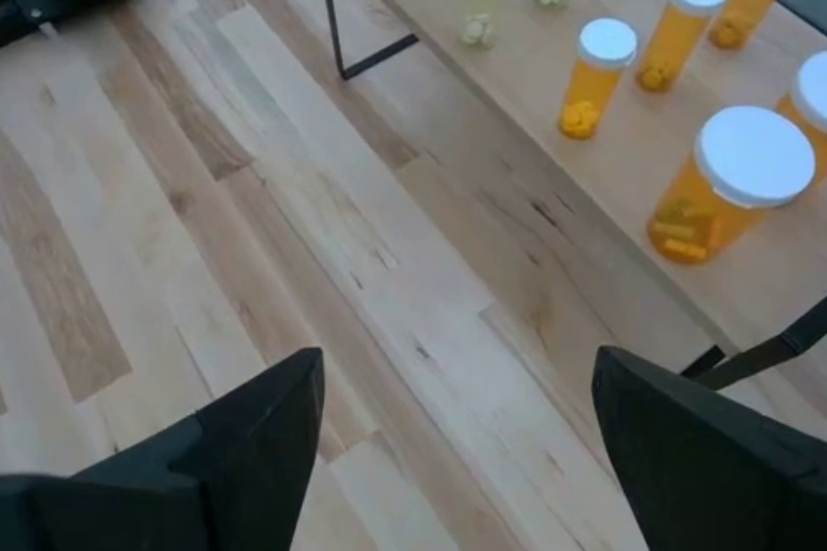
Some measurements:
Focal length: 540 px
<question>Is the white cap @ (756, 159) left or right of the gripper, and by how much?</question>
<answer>Right 127 millimeters.</answer>
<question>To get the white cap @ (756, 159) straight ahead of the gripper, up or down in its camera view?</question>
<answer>Up.</answer>
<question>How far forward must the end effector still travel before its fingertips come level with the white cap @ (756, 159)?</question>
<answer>119 millimeters.</answer>
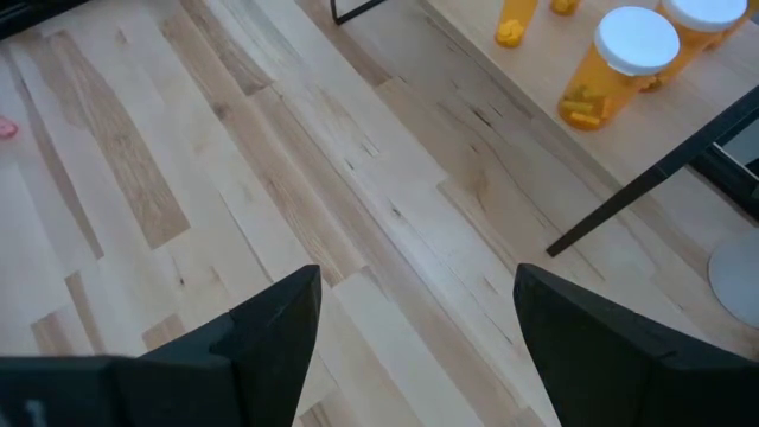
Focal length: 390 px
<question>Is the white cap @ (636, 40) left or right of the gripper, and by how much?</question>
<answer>Right 133 millimeters.</answer>
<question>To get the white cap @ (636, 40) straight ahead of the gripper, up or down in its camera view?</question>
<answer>Up.</answer>
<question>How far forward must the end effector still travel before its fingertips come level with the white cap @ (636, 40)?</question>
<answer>142 millimeters.</answer>
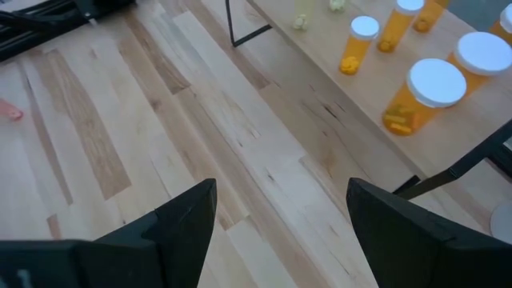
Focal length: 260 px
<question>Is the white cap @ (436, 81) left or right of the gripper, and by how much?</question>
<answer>Right 136 millimeters.</answer>
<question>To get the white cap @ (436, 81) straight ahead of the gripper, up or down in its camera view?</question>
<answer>Up.</answer>
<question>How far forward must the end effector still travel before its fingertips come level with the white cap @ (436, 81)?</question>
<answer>122 millimeters.</answer>
